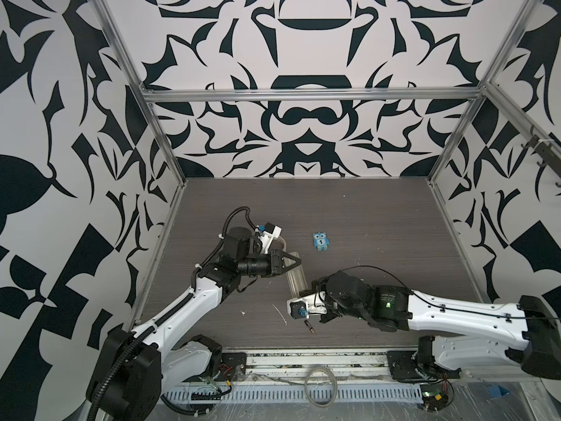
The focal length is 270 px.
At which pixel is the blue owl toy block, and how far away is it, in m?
(320, 240), 1.004 m
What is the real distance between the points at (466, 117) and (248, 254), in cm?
95.7
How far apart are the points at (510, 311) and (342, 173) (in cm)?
89.7
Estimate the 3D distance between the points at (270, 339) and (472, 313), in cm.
55.9
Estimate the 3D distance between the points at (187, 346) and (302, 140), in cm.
82.4
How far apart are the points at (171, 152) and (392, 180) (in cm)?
99.8
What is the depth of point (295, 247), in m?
0.998
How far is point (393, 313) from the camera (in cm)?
51.1
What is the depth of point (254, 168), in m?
1.222
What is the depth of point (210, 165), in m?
1.220
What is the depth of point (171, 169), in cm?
118.3
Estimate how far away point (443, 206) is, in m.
1.199
